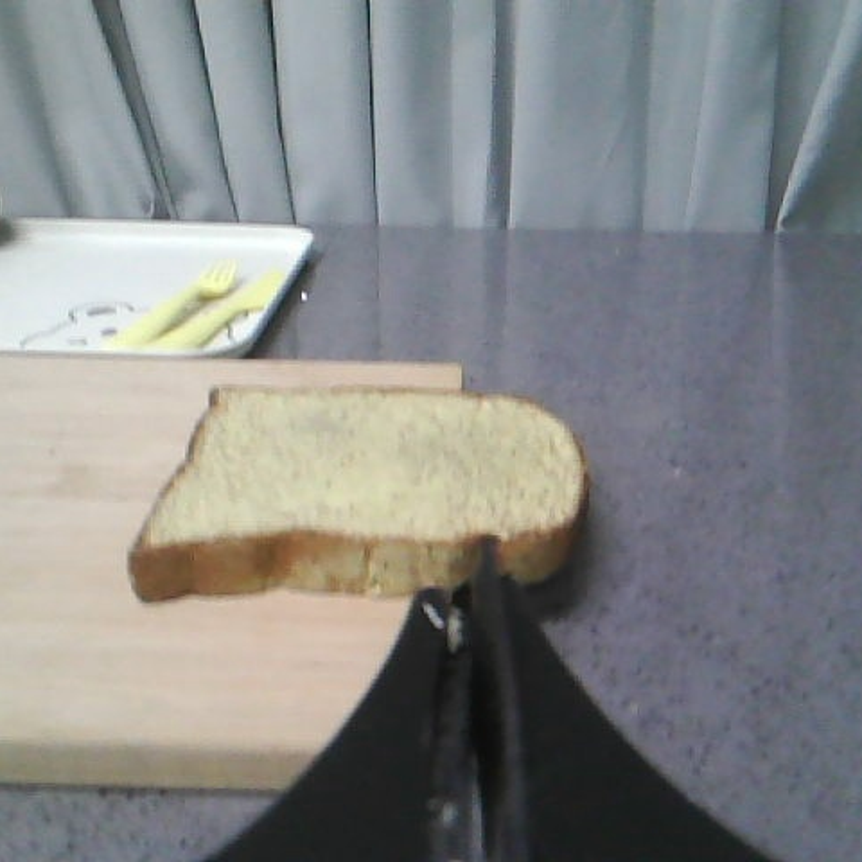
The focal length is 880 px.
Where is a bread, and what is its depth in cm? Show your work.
Location: (304, 489)
Endpoints: (160, 495), (585, 483)
Span in pixels = √((585 − 160)² + (495 − 483)²) = 425 px
Real span ≈ 13.9 cm
Distance from the camera = focal length × real span / span in pixels = 880 × 13.9 / 425 = 28.8 cm
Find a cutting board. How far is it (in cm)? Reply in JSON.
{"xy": [29, 672], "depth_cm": 23.6}
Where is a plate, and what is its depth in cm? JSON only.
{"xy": [52, 286], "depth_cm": 55.8}
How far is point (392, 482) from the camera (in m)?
0.293
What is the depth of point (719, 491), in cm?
35.7
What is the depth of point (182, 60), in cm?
70.2
